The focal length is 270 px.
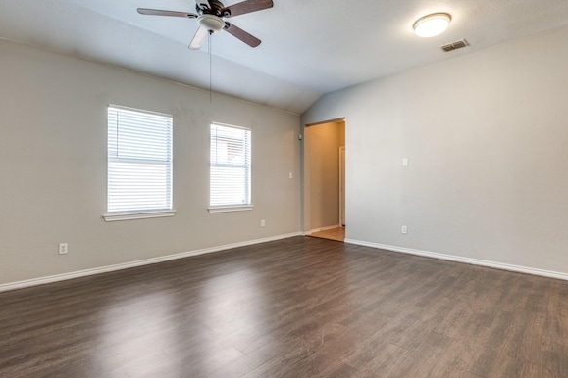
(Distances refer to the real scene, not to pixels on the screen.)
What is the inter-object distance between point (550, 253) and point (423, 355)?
2.82m

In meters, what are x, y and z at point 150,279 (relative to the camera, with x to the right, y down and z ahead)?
(-1.62, 1.10, 3.22)

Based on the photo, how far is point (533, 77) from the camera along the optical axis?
3.44 m

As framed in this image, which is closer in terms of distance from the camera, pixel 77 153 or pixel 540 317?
pixel 540 317

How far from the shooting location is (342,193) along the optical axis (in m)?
7.37

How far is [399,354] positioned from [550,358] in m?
0.97

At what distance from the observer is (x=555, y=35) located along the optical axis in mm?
3297

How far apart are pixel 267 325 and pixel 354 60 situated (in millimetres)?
3786

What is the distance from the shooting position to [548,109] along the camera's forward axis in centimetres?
335

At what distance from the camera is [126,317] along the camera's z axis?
2281mm

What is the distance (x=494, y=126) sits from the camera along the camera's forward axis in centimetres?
371

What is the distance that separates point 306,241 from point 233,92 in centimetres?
318

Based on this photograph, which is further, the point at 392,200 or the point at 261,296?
the point at 392,200

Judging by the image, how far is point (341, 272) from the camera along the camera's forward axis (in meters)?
3.49

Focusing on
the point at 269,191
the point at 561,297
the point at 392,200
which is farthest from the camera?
the point at 269,191

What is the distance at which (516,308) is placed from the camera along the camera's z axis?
8.13 ft

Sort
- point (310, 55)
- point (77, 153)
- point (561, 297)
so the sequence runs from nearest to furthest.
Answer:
point (561, 297), point (77, 153), point (310, 55)

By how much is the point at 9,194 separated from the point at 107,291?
1.51 meters

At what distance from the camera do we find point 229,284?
305 cm

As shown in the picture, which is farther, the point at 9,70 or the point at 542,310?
the point at 9,70

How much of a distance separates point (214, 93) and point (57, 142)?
238cm

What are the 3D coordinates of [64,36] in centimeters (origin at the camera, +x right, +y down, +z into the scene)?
(-248, -172, 302)

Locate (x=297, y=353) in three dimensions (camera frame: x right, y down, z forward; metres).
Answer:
(0.09, 1.11, 1.80)
